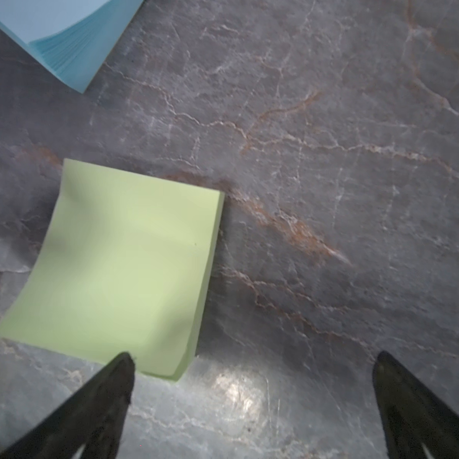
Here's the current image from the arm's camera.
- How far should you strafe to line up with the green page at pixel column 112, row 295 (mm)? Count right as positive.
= -65
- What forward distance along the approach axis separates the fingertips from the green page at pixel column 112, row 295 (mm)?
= 30
